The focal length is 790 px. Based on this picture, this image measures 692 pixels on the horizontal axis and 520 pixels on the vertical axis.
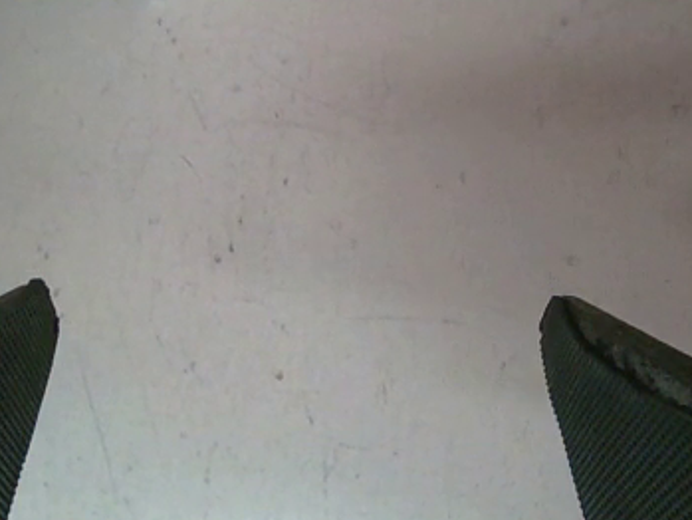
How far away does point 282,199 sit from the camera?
0.250 meters

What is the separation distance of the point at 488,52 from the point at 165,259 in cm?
12.7

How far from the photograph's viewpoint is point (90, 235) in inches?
11.28

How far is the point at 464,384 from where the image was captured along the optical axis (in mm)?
217

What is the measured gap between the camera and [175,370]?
0.262 m

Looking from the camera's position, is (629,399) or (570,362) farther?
(570,362)

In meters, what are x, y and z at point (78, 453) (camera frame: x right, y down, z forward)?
(-0.095, 0.068, 0.277)

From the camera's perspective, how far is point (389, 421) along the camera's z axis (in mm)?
226

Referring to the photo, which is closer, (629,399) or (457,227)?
(629,399)

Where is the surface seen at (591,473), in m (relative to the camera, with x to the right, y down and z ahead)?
(0.039, 0.034, 0.130)

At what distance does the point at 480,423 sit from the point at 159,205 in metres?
0.133

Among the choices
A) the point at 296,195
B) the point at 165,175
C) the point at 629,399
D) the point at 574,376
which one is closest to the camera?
the point at 629,399

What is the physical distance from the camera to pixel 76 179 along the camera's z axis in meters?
0.294

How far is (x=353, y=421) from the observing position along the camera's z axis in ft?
0.756

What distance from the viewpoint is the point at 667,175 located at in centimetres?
19.9

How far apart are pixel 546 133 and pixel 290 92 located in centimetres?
8.5

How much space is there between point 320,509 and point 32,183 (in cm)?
17.1

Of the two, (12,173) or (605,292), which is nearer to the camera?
(605,292)

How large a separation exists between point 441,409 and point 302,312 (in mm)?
52

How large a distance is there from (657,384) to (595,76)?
0.125 m

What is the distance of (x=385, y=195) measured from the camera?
23.4 cm

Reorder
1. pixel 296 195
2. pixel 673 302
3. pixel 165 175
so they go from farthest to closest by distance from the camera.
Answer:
pixel 165 175
pixel 296 195
pixel 673 302

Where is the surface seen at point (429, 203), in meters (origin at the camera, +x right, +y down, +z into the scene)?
(0.024, -0.016, 0.227)
